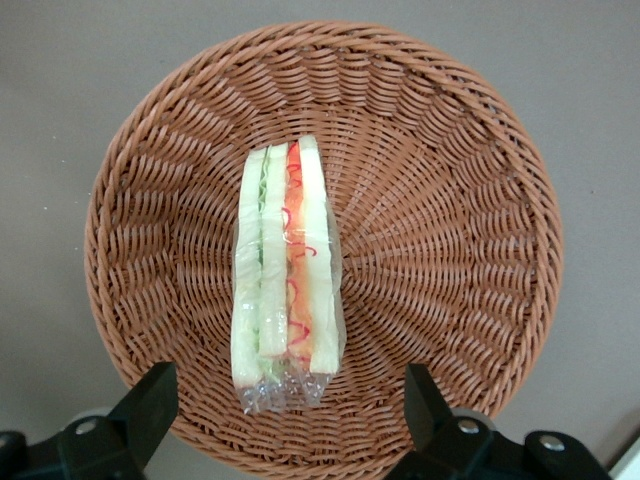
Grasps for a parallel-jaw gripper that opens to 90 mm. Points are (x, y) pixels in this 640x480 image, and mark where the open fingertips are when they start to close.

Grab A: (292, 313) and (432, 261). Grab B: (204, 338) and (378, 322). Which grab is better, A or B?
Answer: B

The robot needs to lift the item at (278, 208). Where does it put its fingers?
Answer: [[215, 313], [359, 289]]

